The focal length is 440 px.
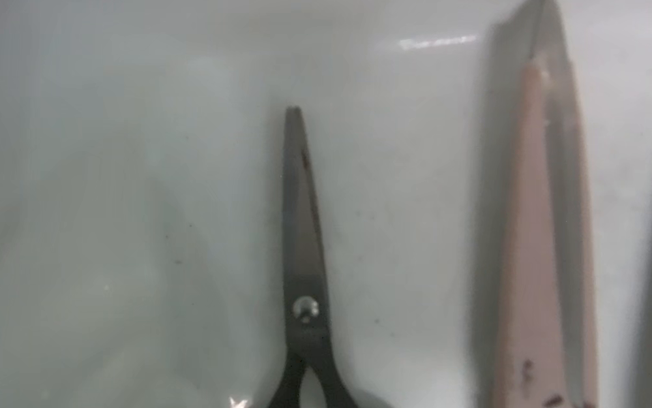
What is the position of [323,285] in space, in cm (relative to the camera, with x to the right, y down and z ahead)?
(-0.1, 1.6, 9.3)

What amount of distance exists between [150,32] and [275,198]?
0.039 meters

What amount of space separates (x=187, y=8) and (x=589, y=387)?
0.355 feet

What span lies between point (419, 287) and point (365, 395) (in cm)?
2.7

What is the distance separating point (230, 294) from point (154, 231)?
2.1cm

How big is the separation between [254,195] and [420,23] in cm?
4.6

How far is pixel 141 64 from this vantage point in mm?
85

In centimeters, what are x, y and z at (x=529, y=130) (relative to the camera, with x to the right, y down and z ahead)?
(3.9, -1.3, 8.7)

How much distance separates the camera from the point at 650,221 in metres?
0.093

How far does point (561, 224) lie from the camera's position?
9.0 cm

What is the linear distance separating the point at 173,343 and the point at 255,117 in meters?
0.052

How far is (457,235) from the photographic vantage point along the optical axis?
3.73 inches

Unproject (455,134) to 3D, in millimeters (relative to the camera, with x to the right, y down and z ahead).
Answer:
(26, -13, 91)

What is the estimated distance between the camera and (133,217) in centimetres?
9.3

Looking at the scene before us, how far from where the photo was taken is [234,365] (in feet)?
0.326

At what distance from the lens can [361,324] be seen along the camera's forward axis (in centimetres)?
9.8

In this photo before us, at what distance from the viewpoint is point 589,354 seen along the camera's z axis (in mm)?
92

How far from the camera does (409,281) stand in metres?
0.097
